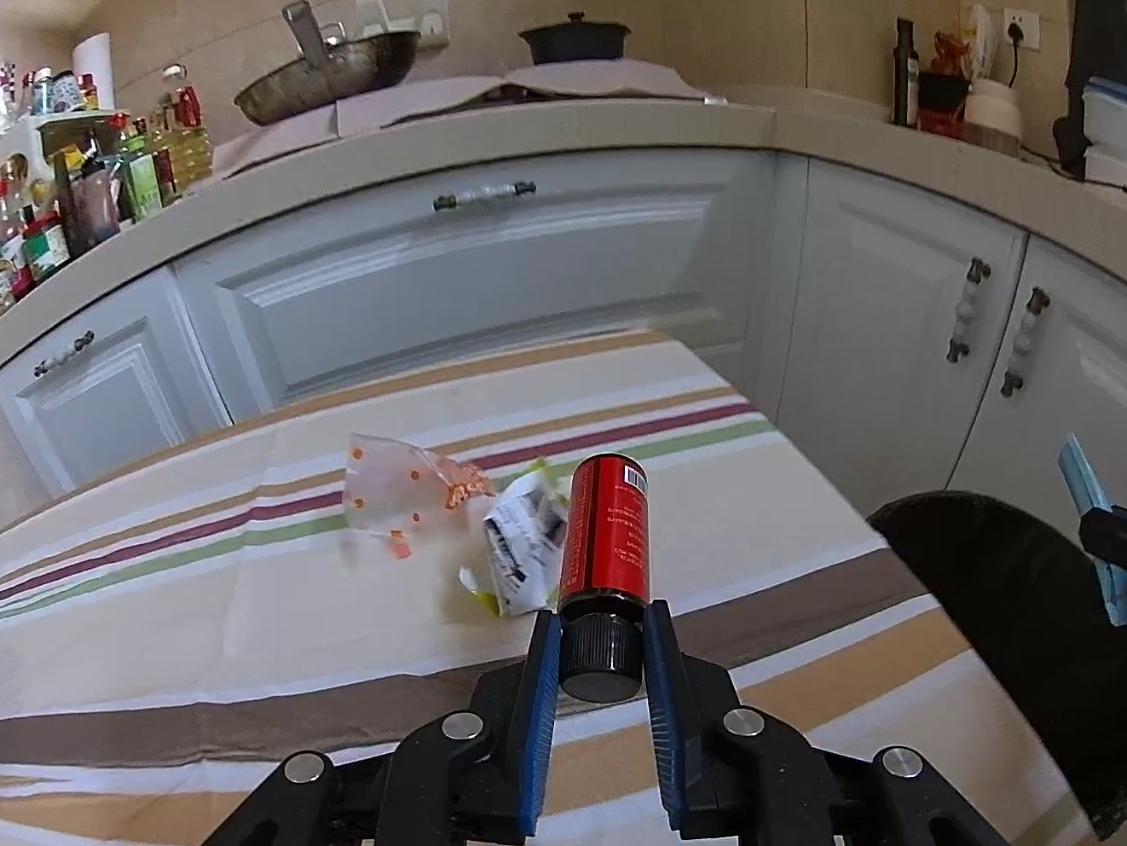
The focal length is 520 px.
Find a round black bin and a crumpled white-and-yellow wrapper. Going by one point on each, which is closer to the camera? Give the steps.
Round black bin: pixel (1020, 630), depth ≈ 31.5 cm
Crumpled white-and-yellow wrapper: pixel (521, 553), depth ≈ 18.8 cm
Compare the depths: 18.8 < 31.5
Answer: crumpled white-and-yellow wrapper
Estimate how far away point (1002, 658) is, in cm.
32.6
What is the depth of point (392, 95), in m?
0.48
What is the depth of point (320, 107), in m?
0.51
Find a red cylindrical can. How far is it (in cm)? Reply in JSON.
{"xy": [606, 532], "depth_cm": 13.3}
